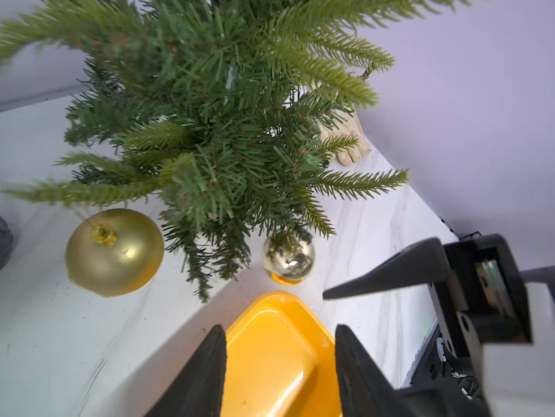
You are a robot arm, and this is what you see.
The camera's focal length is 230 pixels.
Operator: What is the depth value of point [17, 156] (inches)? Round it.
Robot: About 14 in from the camera.
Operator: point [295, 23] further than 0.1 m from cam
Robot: Yes
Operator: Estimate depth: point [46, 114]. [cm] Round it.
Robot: Roughly 39 cm from the viewpoint.
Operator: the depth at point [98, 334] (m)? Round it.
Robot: 0.30 m, roughly.
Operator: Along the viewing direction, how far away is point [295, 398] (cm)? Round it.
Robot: About 33 cm from the camera.
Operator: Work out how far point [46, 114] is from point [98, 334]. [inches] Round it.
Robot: It's about 13 in.
